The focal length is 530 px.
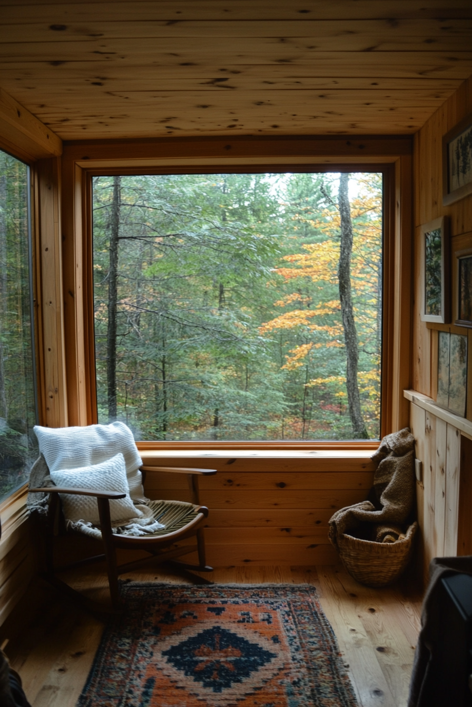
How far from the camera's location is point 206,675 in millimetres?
2119

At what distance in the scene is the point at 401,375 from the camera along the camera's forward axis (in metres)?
3.05

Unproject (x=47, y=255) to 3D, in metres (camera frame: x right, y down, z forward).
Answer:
(-1.06, -0.55, 3.01)

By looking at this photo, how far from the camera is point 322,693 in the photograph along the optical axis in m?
2.00

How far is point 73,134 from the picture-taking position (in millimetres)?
2932

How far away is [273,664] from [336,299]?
1.95 meters

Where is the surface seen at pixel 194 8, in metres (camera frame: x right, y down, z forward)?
(-0.14, -1.15, 1.77)

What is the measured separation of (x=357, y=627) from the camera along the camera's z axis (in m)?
2.44

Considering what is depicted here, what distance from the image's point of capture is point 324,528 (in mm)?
3082

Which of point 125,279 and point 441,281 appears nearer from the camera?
point 441,281

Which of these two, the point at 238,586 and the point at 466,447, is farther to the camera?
the point at 238,586

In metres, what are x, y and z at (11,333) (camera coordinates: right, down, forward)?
(-1.13, -0.10, 2.70)

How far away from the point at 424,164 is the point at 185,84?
1323 mm

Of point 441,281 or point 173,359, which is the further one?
point 173,359

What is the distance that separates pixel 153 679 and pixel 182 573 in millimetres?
862

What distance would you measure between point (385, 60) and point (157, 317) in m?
1.81

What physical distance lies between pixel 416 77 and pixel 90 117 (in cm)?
155

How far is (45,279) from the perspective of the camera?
3.01 metres

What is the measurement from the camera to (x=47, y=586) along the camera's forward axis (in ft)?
9.24

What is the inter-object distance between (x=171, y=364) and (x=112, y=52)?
171 cm

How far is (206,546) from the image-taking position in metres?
3.10
